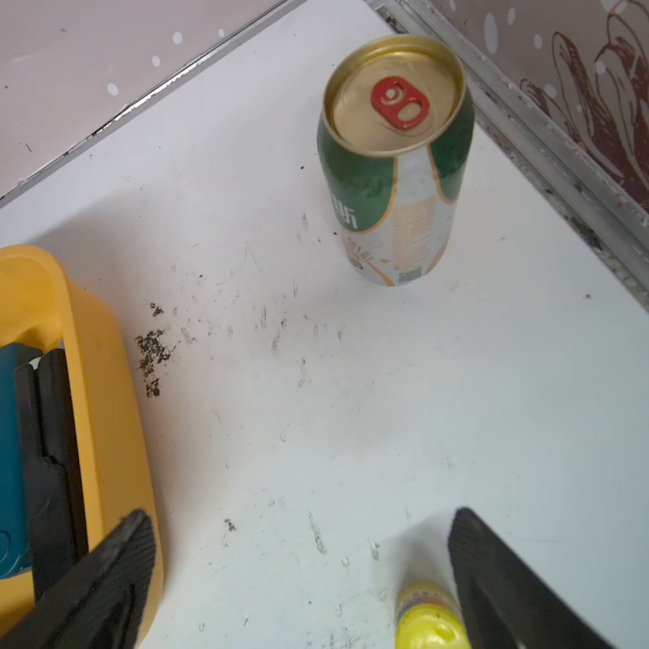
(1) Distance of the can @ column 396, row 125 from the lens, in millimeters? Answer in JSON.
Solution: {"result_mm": 138}
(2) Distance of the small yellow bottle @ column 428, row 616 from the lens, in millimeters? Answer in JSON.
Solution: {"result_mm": 161}
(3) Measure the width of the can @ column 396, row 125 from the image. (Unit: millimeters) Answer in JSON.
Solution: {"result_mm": 60}
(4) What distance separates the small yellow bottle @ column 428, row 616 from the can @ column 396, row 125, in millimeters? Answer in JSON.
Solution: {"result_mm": 193}
